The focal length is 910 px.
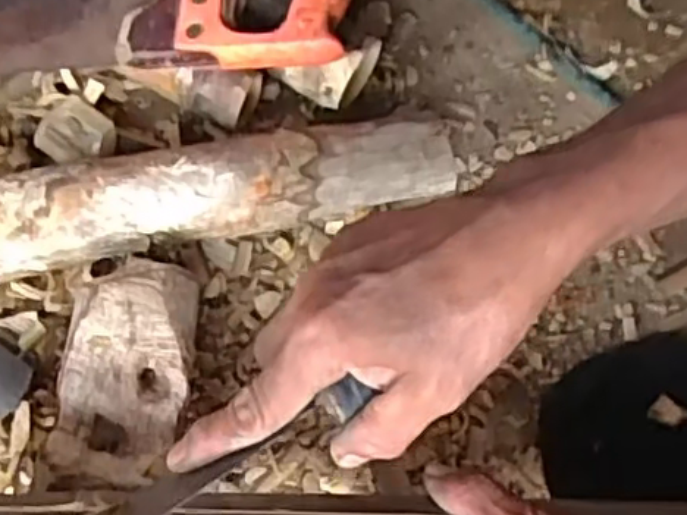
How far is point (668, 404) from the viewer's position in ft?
1.752

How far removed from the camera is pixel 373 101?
2.118 feet

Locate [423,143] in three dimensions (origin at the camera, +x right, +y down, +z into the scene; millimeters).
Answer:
(48, -70, 571)

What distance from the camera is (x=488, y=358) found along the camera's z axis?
36.4 cm

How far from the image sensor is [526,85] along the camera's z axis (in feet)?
2.131

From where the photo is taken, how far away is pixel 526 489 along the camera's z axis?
0.542 metres

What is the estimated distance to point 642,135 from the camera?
364 mm

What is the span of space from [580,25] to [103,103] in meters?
0.350

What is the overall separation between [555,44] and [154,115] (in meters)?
0.291

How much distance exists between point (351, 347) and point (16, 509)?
0.194 m

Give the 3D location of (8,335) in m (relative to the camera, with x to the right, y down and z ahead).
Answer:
(-0.207, 0.048, 0.542)

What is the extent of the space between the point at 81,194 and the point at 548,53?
0.346 metres

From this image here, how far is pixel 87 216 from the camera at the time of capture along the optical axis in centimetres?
53.1

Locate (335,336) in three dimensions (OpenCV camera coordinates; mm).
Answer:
(-4, 31, 356)

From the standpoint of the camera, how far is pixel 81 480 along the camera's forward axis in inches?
18.24

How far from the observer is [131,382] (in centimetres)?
50.1

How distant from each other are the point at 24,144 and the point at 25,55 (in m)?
0.060

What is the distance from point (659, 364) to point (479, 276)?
0.841ft
